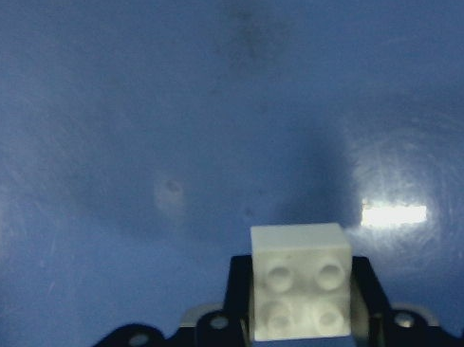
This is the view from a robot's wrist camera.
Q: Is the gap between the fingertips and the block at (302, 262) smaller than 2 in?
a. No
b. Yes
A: b
